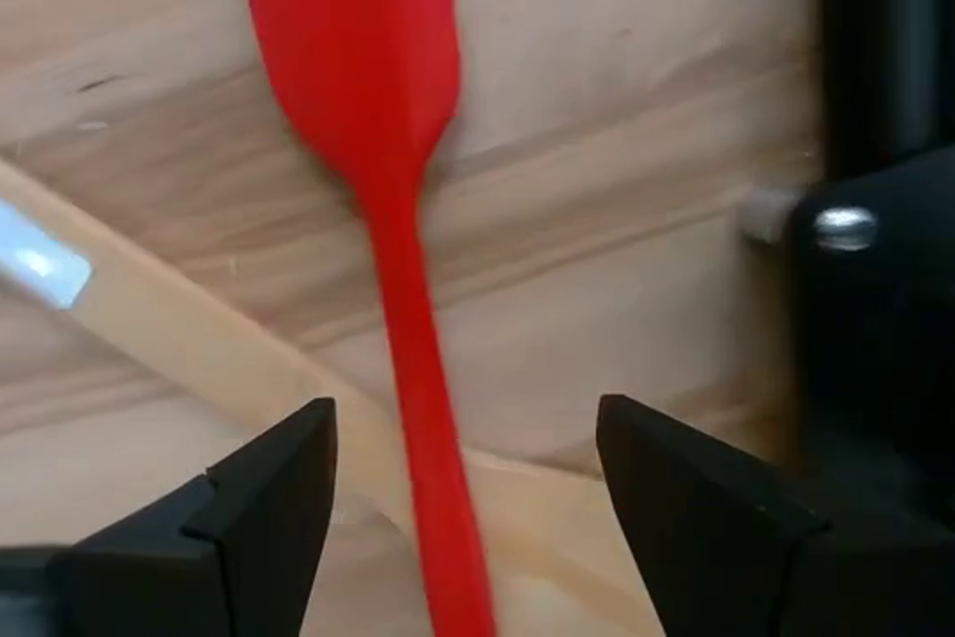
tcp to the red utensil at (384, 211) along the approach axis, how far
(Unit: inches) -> About 0.9 in
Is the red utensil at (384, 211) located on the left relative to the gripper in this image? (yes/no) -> Yes
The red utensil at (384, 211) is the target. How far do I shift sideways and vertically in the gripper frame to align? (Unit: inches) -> 0.7 in left, 1.4 in up
